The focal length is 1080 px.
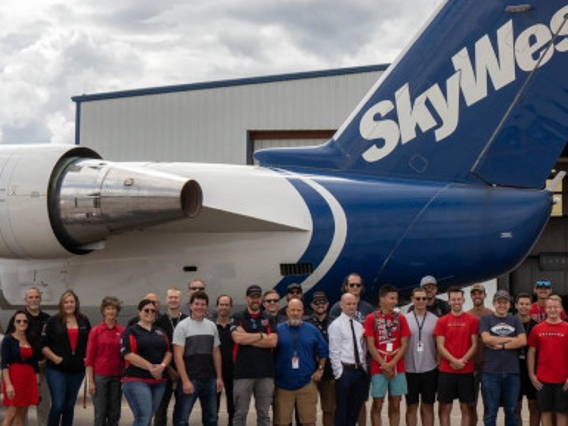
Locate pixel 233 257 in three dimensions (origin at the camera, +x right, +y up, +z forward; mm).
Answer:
(-535, -475, 11800)

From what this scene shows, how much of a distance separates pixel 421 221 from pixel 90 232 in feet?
11.4

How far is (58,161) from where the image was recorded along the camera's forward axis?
1179 centimetres

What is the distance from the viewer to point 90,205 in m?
11.5

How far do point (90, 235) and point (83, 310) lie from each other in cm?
124

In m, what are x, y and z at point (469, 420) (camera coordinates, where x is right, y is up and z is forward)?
(1.80, -2.02, 10.45)

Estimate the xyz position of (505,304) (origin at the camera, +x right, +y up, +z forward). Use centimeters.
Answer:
(210, -87, 1015)

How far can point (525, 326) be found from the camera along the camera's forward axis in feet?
35.4

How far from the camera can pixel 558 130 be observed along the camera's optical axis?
11215mm

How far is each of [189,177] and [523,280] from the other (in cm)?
3248

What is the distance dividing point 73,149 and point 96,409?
305cm

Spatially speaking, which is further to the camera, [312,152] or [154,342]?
[312,152]

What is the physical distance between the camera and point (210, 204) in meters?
11.7

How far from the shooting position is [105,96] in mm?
27867

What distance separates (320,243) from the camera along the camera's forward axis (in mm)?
11524

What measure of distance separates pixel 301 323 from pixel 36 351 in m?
2.68

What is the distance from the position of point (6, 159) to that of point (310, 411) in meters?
4.44

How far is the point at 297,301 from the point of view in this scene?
10.2 metres

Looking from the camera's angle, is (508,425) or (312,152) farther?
(312,152)

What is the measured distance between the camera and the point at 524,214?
36.9 ft
